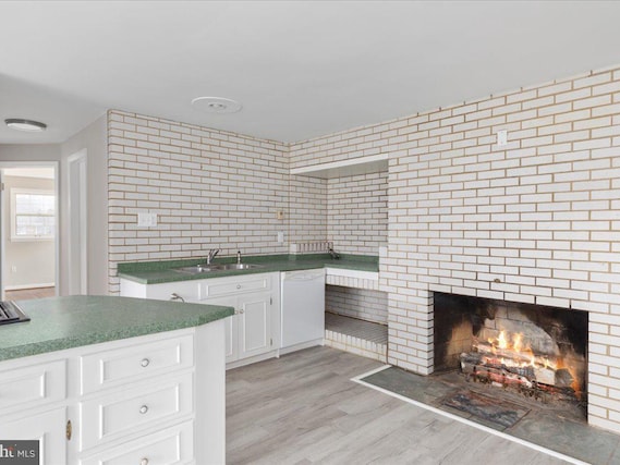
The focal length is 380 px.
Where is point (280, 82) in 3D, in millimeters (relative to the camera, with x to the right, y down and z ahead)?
(-218, -1117, 2848)

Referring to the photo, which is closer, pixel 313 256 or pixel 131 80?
pixel 131 80

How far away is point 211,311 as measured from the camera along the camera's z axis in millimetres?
1768

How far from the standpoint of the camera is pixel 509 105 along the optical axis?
3.00m

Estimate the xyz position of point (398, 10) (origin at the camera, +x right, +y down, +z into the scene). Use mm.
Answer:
(442, -1111, 1911)

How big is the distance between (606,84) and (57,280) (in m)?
6.40

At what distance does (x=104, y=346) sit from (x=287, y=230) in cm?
343

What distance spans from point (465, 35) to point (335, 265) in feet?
8.74

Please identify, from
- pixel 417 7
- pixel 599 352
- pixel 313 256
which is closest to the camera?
pixel 417 7

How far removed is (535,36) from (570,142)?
91 centimetres

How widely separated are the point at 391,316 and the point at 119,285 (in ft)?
8.45

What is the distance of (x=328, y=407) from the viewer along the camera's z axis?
2.86 metres

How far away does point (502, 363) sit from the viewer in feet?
11.2

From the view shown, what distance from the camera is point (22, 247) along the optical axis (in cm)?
808

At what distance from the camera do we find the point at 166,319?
1.63m

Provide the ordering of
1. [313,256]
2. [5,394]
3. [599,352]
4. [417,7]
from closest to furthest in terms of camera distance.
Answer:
[5,394] < [417,7] < [599,352] < [313,256]

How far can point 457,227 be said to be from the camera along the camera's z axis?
10.8ft

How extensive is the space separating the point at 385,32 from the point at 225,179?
101 inches

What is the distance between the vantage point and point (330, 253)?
5115 millimetres

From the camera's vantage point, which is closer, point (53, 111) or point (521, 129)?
point (521, 129)

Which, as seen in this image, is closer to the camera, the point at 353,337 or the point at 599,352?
the point at 599,352

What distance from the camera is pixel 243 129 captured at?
4.14 meters

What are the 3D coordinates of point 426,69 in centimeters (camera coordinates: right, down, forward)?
(80, -112, 262)
